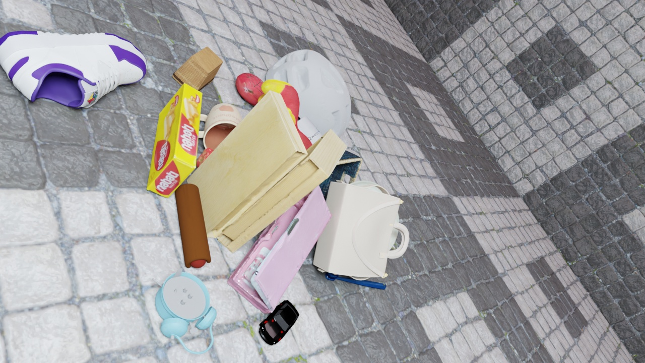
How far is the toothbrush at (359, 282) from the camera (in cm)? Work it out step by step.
Edges: (325, 275), (385, 287)
Real span parallel to the image plane ≈ 13.4 cm
Apparent span = √((385 − 325)² + (287 − 275)²) = 61 px
Focal length ≈ 460 px
Depth = focal length × real span ÷ apparent span = 460 × 13.4 ÷ 61 = 101.0 cm
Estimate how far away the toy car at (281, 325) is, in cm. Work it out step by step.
Edges: (294, 306), (262, 339)
Real span parallel to the image plane ≈ 7.6 cm
Apparent span = √((294 − 262)² + (339 − 306)²) = 46 px
Depth = focal length × real span ÷ apparent span = 460 × 7.6 ÷ 46 = 76.0 cm
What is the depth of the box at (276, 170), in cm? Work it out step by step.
Edges: (331, 130), (224, 246)
Real span parallel to the image plane ≈ 26.5 cm
Apparent span = √((331 − 224)² + (246 − 130)²) = 158 px
Depth = focal length × real span ÷ apparent span = 460 × 26.5 ÷ 158 = 77.2 cm
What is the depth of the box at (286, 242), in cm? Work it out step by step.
Edges: (323, 195), (247, 300)
Real span parallel to the image plane ≈ 22.6 cm
Apparent span = √((323 − 247)² + (300 − 195)²) = 130 px
Depth = focal length × real span ÷ apparent span = 460 × 22.6 ÷ 130 = 80.0 cm
